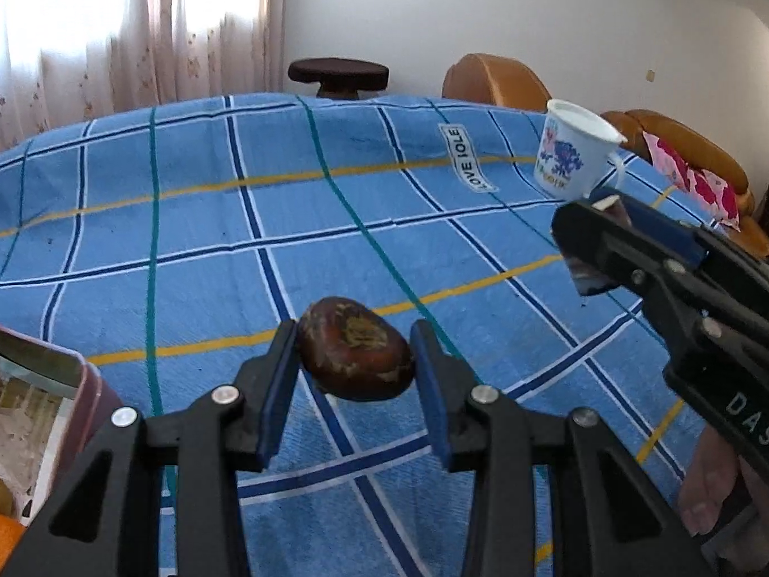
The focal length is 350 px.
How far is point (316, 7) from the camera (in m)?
2.000
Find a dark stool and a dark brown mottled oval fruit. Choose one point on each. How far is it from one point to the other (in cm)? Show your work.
Dark stool: pixel (341, 77), depth ≈ 178.5 cm
Dark brown mottled oval fruit: pixel (353, 354), depth ≈ 10.1 cm
Gap across the image ≈ 95.6 cm
Depth gap = 178.5 - 10.1 = 168.4 cm
Total distance = √(gap across the image² + depth gap²) = √(95.6² + 168.4²) = 193.6 cm
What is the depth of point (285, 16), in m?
2.041
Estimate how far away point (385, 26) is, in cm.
204.1
